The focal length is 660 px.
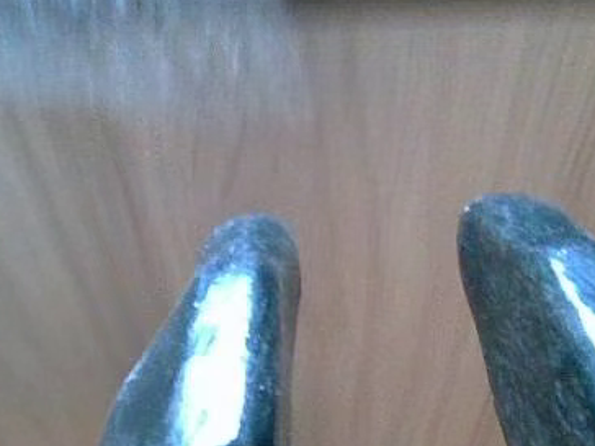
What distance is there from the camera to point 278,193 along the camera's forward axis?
29.0 centimetres

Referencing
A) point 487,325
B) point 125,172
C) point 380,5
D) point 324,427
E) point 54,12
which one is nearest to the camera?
point 487,325

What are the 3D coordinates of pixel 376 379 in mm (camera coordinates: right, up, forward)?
(48, -95, 393)

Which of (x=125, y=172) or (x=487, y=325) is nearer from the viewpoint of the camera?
(x=487, y=325)

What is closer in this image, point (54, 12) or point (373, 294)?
point (54, 12)

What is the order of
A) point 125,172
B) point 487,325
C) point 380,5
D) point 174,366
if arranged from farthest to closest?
1. point 125,172
2. point 380,5
3. point 487,325
4. point 174,366

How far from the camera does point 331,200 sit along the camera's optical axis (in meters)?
0.291

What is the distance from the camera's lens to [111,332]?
37.1 centimetres

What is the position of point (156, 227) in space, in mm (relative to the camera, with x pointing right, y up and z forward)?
(-67, -2, 308)

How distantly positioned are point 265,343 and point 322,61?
18.9 cm

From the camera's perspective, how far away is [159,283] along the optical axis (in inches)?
13.27

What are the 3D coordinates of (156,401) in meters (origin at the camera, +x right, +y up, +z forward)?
(-0.013, -0.017, 0.060)

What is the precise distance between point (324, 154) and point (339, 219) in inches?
1.55

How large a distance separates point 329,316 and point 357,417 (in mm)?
111

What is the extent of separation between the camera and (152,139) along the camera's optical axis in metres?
0.270

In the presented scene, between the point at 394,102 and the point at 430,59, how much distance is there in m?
0.022

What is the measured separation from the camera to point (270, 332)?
67 mm

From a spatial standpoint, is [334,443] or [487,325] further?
[334,443]

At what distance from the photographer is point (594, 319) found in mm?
63

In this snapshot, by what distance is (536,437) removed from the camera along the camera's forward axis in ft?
0.228

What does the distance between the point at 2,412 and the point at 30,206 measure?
0.216m

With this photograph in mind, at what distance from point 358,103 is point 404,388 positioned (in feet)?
0.693

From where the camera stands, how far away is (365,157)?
27.3 cm
